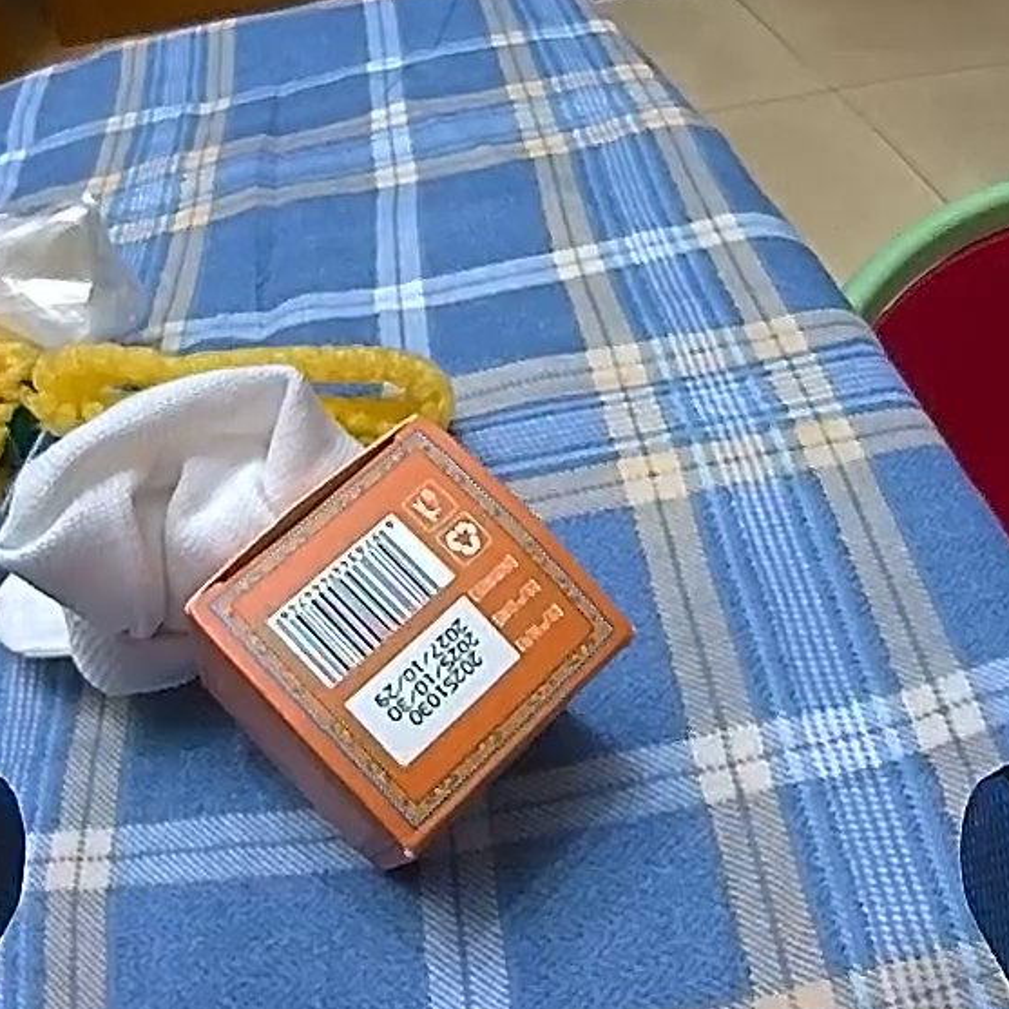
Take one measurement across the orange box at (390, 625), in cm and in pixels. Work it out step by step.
Physical size ≈ 4.3 cm
Endpoints: (287, 517), (515, 755)
Apparent size = √((515 - 287)² + (755 - 517)²) = 330 px
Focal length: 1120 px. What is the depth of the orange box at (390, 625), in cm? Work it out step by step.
Depth = focal length × physical size / apparent size = 1120 × 4.3 / 330 = 14.6 cm
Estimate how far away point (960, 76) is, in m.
1.486
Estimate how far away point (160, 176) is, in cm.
36.4
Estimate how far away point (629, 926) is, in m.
0.160
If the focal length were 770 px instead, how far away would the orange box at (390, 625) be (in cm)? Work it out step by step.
Depth = focal length × physical size / apparent size = 770 × 4.3 / 330 = 10.0 cm
